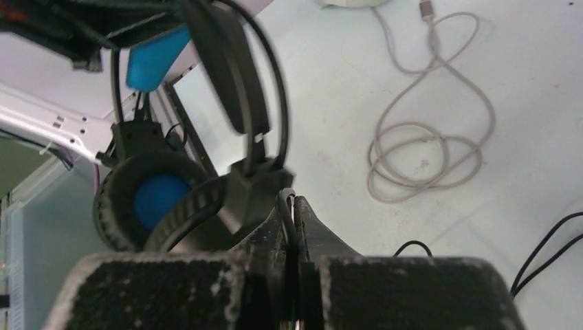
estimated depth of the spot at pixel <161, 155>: 10.4 inches
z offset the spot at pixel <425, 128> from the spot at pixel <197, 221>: 9.1 inches
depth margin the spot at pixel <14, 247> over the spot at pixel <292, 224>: 22.7 inches
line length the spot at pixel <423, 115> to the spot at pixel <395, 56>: 4.8 inches
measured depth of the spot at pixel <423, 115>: 16.8 inches
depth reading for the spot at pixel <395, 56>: 18.9 inches
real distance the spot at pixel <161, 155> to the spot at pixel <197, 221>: 4.2 inches
